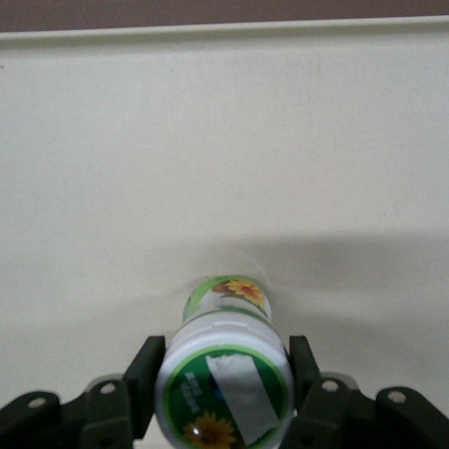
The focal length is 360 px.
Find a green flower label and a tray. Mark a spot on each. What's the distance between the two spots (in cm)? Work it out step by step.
Green flower label: at (226, 393), depth ≈ 12.9 cm
Tray: at (352, 164), depth ≈ 21.2 cm
Gap in the image plane ≈ 11.8 cm
Depth gap = 21.2 - 12.9 = 8.3 cm
Distance = √(gap in the image plane² + depth gap²) = √(11.8² + 8.3²) = 14.4 cm
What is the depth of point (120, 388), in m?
0.105
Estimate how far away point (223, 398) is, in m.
0.129
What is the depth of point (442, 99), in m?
0.208
